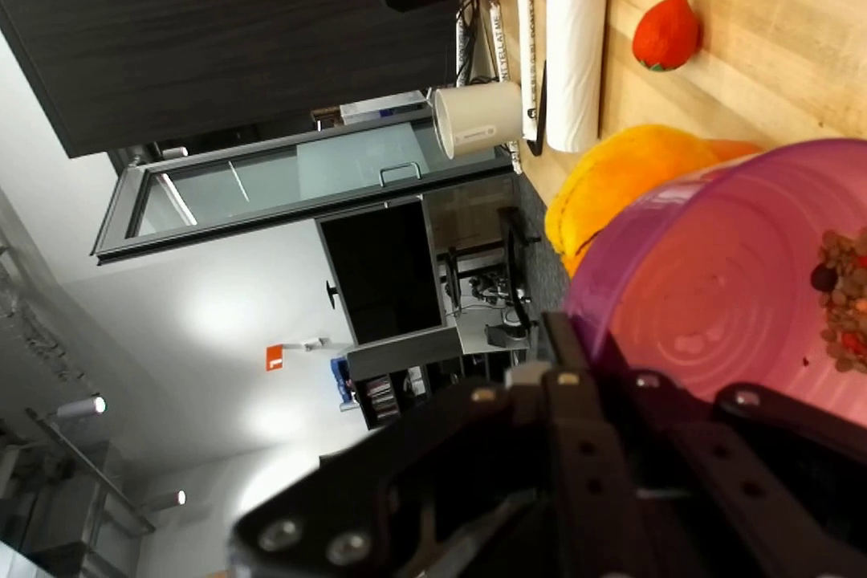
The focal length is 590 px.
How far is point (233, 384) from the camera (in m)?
5.219
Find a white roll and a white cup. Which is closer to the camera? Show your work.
White roll: pixel (563, 139), depth ≈ 60.6 cm
White cup: pixel (478, 109), depth ≈ 80.2 cm
Depths: 60.6 < 80.2
Closer: white roll
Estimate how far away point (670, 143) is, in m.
0.335
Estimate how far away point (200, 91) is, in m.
1.287
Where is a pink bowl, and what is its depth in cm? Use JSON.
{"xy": [691, 294], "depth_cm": 19.2}
